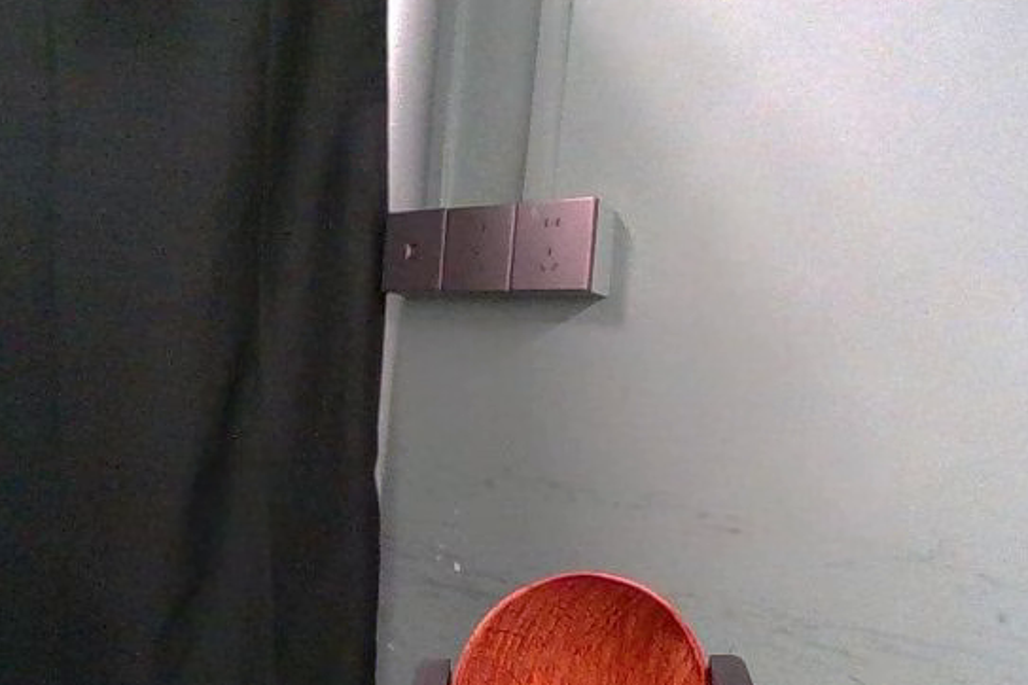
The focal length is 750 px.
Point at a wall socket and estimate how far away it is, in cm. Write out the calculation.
Pixel: (495, 248)
Opposite edges: (497, 207), (497, 292)
Apparent size = 292 - 207 = 85 px
Actual size ~ 8.4 cm
Distance = focal length * actual size / apparent size = 750 * 8.4 / 85 = 74.1 cm
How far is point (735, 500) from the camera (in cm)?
65.0
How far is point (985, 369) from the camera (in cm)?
54.7
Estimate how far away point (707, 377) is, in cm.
66.5
